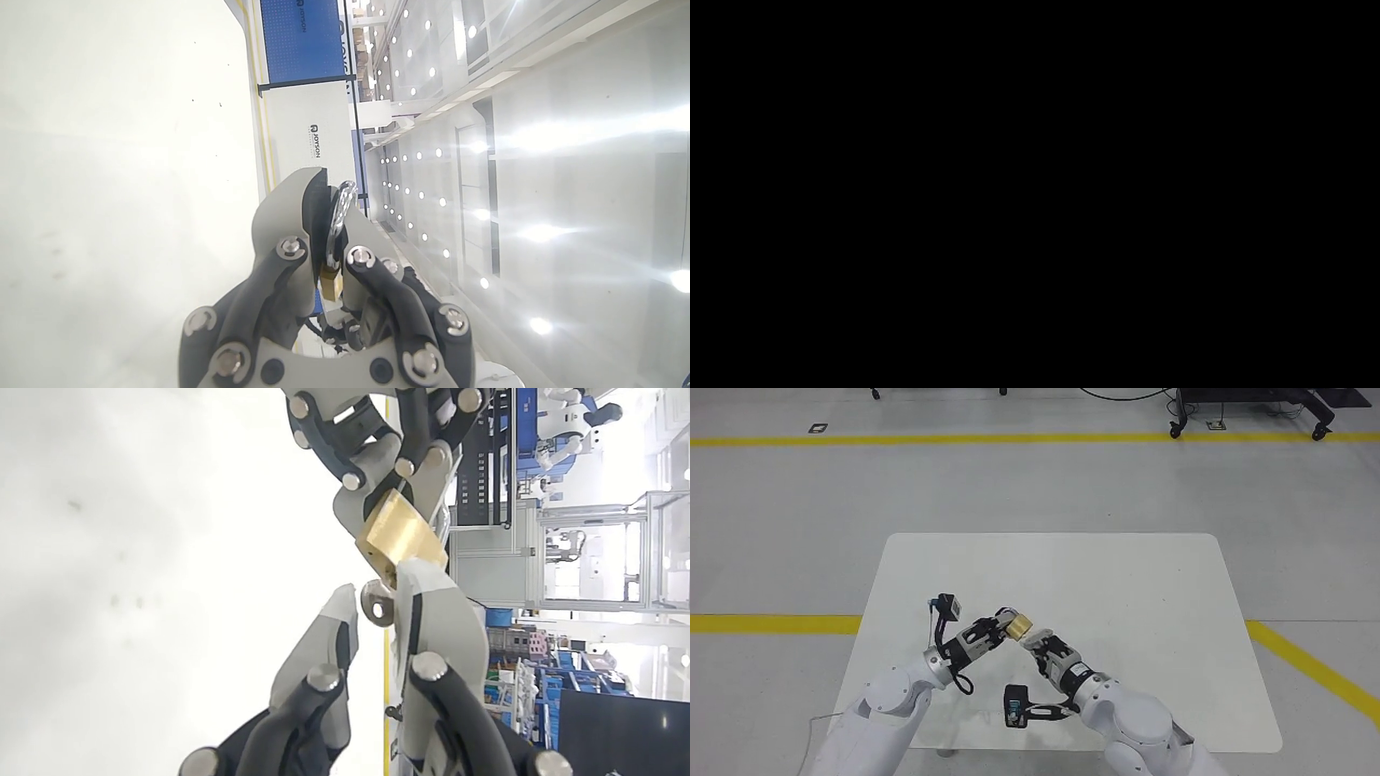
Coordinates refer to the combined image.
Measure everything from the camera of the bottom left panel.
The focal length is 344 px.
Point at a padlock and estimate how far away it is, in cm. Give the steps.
Pixel: (401, 535)
Edge pixels: (372, 566), (426, 522)
Apparent size = sqrt((426 - 372)^2 + (566 - 522)^2) = 70 px
Physical size ≈ 3.2 cm
Depth = focal length * physical size / apparent size = 344 * 3.2 / 70 = 15.7 cm
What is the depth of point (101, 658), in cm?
21.3
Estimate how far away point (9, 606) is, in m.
0.170
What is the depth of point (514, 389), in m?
2.442
